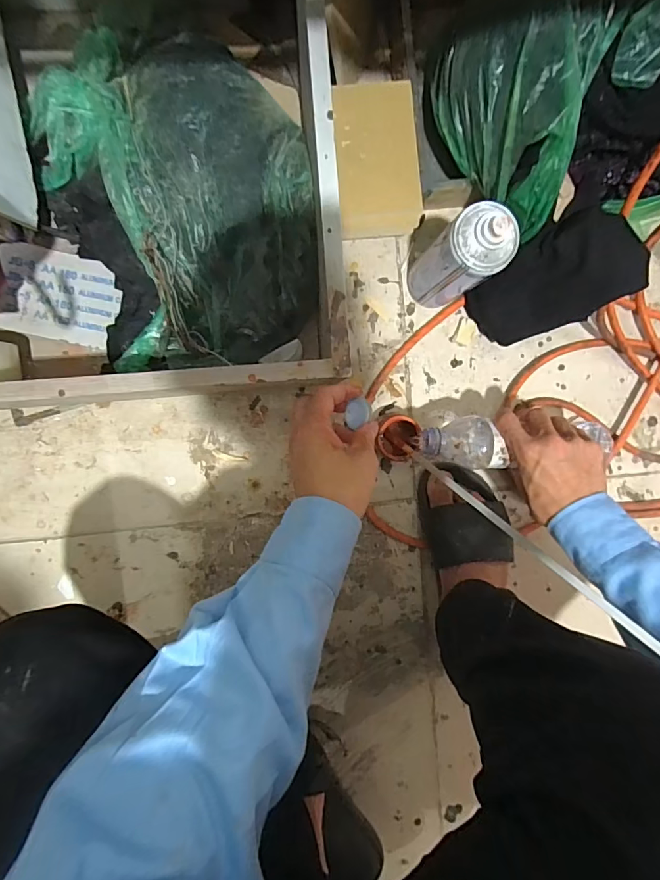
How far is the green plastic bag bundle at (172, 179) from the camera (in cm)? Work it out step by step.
Opposite edges: (172, 39), (172, 369)
Actual span ≈ 34.2 cm
Span in pixels = 369 - 39 = 330 px
Focal length ≈ 460 px
Depth = focal length · actual span / span in pixels = 460 · 34.2 / 330 = 47.7 cm
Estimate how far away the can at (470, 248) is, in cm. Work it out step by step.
Opposite edges: (416, 303), (512, 213)
Actual span ≈ 13.9 cm
Span in pixels = √((512 - 416)² + (303 - 213)²) = 132 px
Depth = focal length · actual span / span in pixels = 460 · 13.9 / 132 = 48.4 cm
